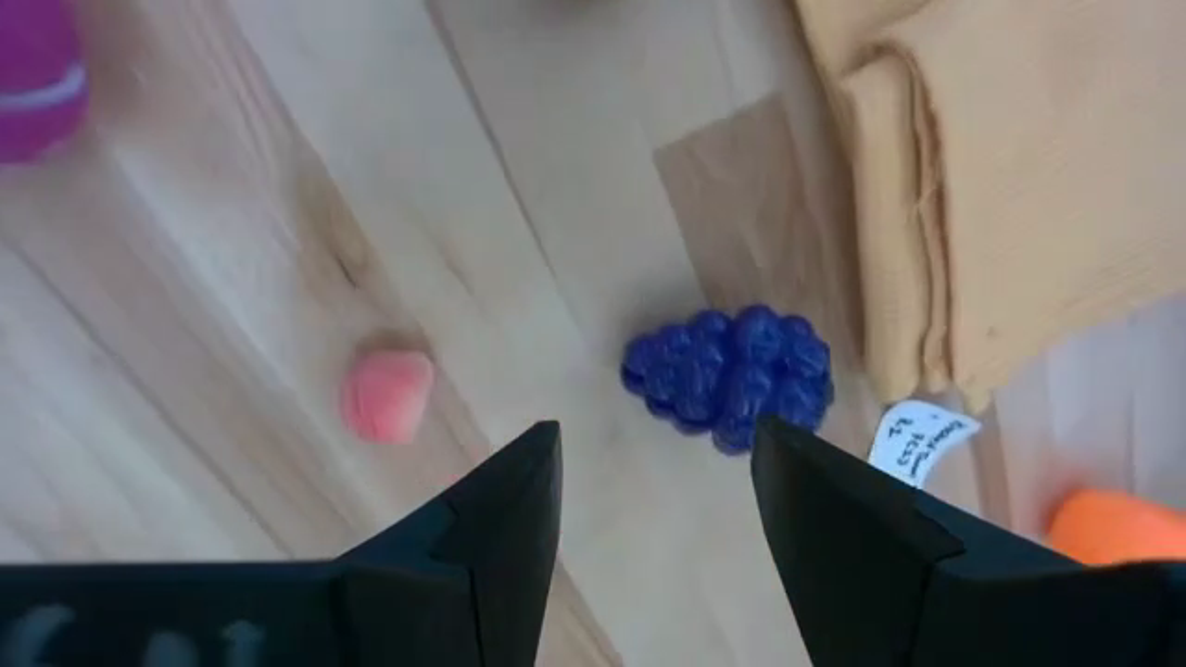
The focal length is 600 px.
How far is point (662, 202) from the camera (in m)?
0.190
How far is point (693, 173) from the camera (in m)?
0.190
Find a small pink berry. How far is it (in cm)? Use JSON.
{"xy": [388, 393], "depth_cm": 16.6}
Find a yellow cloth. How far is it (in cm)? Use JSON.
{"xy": [1038, 167], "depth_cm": 19.3}
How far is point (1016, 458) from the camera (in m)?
0.272
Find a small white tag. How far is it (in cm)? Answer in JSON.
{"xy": [921, 440], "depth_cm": 24.8}
